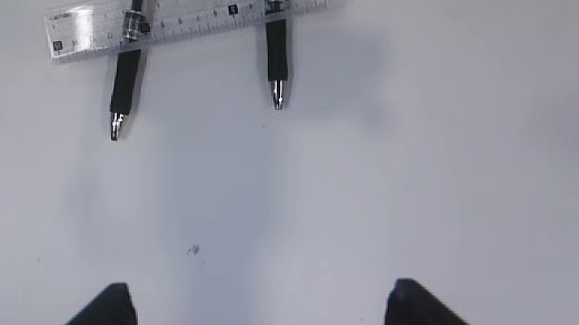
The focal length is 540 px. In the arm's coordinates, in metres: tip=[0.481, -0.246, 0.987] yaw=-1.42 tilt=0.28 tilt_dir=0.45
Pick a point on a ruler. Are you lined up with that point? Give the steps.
Ruler: pixel (192, 3)
Spot straight below the gripper: (277, 173)
Offset right in the picture ≈ -0.047 m
Offset up in the picture ≈ 0.094 m
Picture right, in the arm's axes = (cos(yaw), sin(yaw)) = (cos(-1.42), sin(-1.42)) = (0.150, -0.989)
Picture up, in the arm's axes = (-sin(yaw), cos(yaw)) = (0.989, 0.150)
Move = offset right · picture right + offset up · picture up = -0.047 · (0.150, -0.989) + 0.094 · (0.989, 0.150) = (0.086, 0.061) m
Target = tip + move = (0.481, -0.246) + (0.086, 0.061) = (0.567, -0.185) m
Length of the move = √(0.086² + 0.061²) = 0.105 m
Lined up (within 0.02 m)? 0.105 ≥ 0.02, so no
